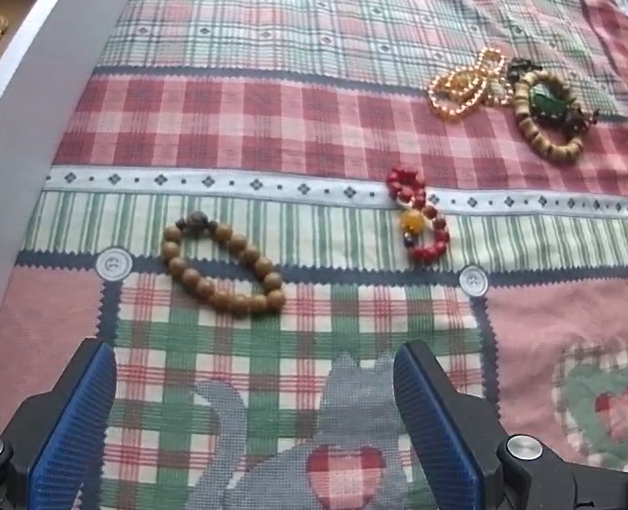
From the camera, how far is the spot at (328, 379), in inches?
11.6 inches
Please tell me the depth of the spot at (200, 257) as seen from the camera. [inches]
12.2 inches
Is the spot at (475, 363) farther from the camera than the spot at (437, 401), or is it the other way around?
The spot at (475, 363)
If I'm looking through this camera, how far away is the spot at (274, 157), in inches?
13.6 inches
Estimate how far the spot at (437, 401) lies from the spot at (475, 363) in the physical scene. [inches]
9.2 inches
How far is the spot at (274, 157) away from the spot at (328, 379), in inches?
6.2 inches
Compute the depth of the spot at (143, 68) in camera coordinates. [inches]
14.2 inches
